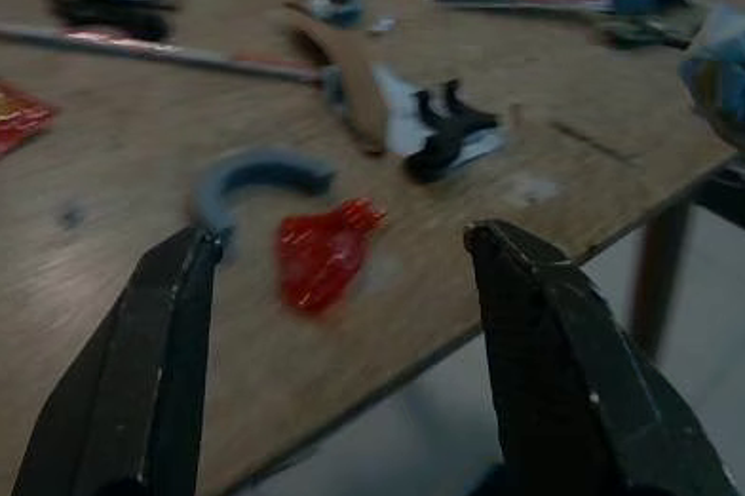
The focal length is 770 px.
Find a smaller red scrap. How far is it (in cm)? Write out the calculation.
Location: (322, 248)
Opposite edges: (278, 231), (360, 267)
Apparent size = √((360 − 278)² + (267 − 231)²) = 90 px
Actual size ≈ 3.3 cm
Depth = focal length × actual size ÷ apparent size = 770 × 3.3 ÷ 90 = 28.2 cm
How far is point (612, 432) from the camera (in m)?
0.07
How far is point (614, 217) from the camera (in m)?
0.34
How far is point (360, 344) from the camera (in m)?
0.25
